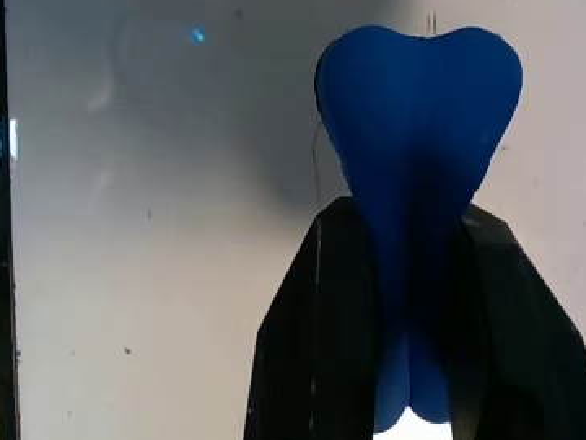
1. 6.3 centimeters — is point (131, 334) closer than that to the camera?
no
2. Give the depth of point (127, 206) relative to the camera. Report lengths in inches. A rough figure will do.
approximately 6 inches
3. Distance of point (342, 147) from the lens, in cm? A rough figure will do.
approximately 10 centimeters
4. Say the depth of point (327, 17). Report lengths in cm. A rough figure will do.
approximately 13 centimeters
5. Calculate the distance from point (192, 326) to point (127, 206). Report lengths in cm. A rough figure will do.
approximately 3 centimeters
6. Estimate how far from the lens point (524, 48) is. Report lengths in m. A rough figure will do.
approximately 0.14 meters
